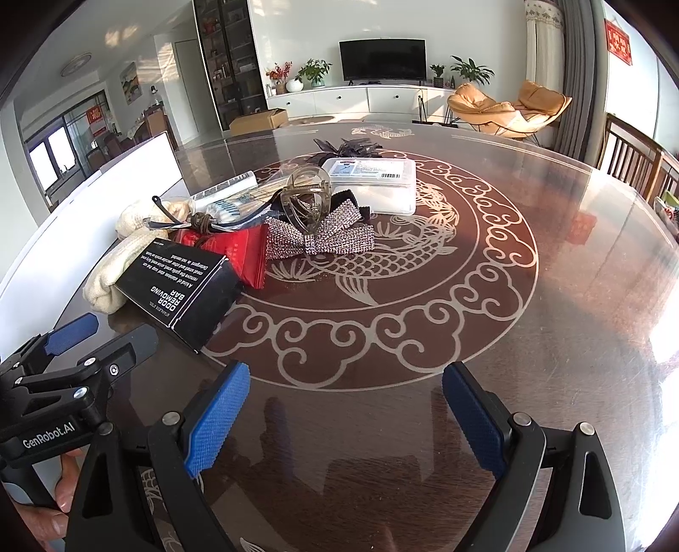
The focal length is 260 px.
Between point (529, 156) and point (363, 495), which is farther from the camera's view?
point (529, 156)

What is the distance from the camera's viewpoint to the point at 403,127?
42.6 cm

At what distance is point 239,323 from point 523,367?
17.9 centimetres

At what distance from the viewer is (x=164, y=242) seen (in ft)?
0.577

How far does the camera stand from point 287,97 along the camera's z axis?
233.4 cm

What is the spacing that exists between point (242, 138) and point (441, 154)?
0.457m

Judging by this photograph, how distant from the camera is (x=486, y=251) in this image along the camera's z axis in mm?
183

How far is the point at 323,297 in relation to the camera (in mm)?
168

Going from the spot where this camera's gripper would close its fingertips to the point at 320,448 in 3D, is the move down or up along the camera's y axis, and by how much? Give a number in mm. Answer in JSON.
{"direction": "down", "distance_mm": 38}

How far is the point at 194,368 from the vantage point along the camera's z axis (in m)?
0.141

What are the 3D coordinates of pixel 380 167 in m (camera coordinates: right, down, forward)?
(0.033, -0.114, 0.218)

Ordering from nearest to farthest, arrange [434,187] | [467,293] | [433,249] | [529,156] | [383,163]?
[467,293] < [433,249] < [383,163] < [434,187] < [529,156]

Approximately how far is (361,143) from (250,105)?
334.0 centimetres

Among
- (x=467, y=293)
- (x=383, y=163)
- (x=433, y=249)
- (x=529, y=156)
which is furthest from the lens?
(x=529, y=156)

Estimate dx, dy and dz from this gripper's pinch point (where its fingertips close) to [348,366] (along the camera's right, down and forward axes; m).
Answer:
(0.001, 0.003, 0.007)

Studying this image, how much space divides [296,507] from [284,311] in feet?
0.381

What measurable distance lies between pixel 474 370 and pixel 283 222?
0.153 metres

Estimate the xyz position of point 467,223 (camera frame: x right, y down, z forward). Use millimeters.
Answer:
(108, -60, 207)

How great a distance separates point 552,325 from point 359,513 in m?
0.160

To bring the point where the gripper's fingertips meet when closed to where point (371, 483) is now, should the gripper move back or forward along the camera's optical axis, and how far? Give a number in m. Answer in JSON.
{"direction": "back", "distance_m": 0.034}

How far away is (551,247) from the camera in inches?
7.05

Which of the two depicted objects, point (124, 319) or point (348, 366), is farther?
point (124, 319)

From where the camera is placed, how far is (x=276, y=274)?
0.187 meters

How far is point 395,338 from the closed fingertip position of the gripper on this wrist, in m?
0.033

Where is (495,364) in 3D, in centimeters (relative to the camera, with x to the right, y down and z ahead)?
(8.5, 4.1, 12.4)

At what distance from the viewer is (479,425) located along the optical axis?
7.2 centimetres
